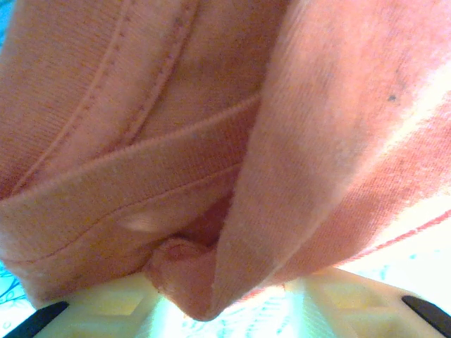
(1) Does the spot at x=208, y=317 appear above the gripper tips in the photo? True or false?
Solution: False.
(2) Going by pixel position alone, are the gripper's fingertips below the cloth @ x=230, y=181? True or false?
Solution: True.
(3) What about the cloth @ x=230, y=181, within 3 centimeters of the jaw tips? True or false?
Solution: False.
